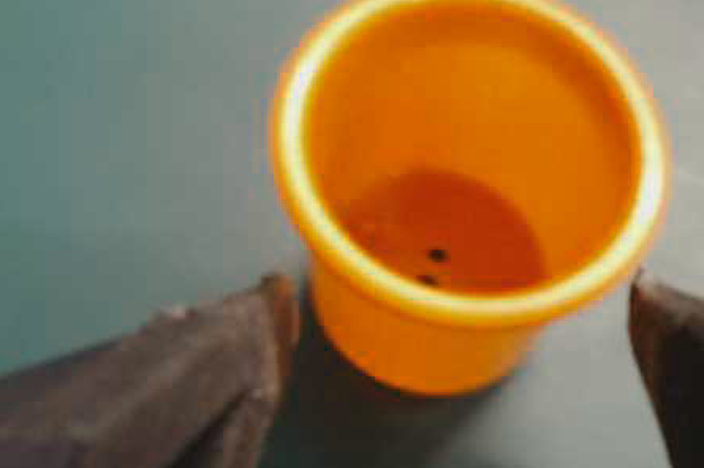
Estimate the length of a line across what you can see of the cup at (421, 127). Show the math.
True size ≈ 5.8 cm
Edge pixels: (331, 16), (570, 311)
Size in the image = √((570 − 331)² + (311 − 16)²) = 380 px
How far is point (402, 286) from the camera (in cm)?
13.7
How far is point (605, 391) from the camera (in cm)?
19.7
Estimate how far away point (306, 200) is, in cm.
14.1
